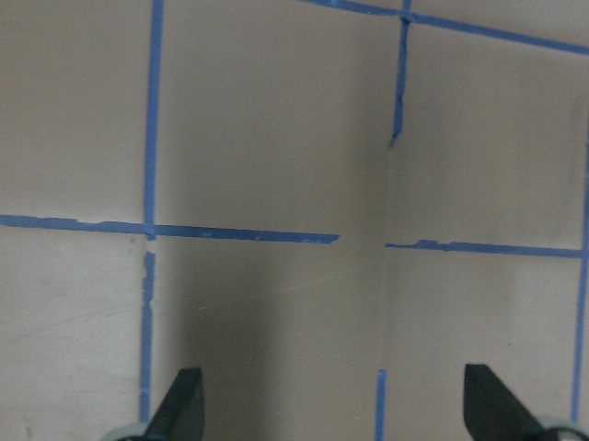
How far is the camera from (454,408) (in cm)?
47.2

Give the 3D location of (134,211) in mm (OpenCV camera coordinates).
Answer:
(-156, -10, 412)

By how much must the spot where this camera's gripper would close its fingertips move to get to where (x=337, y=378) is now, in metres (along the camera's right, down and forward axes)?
(0.030, 0.107, 0.289)

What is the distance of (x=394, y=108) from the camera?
45.1 cm

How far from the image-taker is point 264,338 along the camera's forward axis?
0.435m

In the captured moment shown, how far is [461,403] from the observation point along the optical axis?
1.552 ft

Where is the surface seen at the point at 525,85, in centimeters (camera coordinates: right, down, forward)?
(25.5, -15.3, 47.6)

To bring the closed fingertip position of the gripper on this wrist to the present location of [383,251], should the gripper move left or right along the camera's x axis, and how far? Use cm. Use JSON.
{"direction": "right", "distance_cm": 7.9}

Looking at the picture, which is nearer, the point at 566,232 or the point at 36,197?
the point at 36,197

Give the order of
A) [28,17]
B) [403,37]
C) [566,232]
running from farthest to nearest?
[566,232] > [403,37] > [28,17]

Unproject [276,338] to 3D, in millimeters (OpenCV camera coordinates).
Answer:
(-21, 119, 437)

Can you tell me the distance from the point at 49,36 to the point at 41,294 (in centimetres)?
24.2

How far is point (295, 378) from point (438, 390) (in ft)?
0.526

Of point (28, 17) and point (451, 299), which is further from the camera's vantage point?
point (451, 299)

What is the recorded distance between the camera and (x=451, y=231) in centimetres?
46.6

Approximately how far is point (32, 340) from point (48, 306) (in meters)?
0.035

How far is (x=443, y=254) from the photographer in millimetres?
465

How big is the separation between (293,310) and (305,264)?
0.049m

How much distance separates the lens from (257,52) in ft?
1.400

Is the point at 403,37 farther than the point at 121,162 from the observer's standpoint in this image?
Yes

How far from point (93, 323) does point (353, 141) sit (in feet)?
1.032

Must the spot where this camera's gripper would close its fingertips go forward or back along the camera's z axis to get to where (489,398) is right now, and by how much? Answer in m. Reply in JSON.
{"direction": "back", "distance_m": 0.035}

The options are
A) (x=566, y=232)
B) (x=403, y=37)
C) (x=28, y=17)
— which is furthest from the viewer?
(x=566, y=232)

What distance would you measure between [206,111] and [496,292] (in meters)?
0.368

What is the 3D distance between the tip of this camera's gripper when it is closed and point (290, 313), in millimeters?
282

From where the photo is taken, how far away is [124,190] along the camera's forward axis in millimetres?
410

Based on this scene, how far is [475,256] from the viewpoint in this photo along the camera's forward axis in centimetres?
47.1
